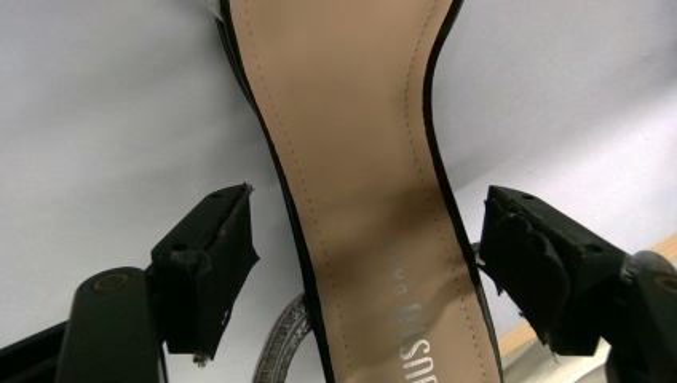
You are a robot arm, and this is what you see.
Out of the spot at pixel [634, 112] and the spot at pixel [323, 292], which one is the farther away? Answer in JSON. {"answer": "spot at pixel [634, 112]"}
Does the spot at pixel [647, 227] fall at a range of less than 30 centimeters from the camera? Answer in JSON. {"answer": true}
How far is the tan insole at pixel [364, 160] from me, looking through this camera (cm)? Answer in JSON. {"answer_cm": 11.9}
Could you tell me how far apart the spot at pixel [455, 169] and the tan insole at pixel [364, 160] really are (cm)? Answer in JSON. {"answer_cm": 4.5}
i need the depth for the spot at pixel [414, 168]
Answer in cm. Answer in JSON. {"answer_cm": 11.6}
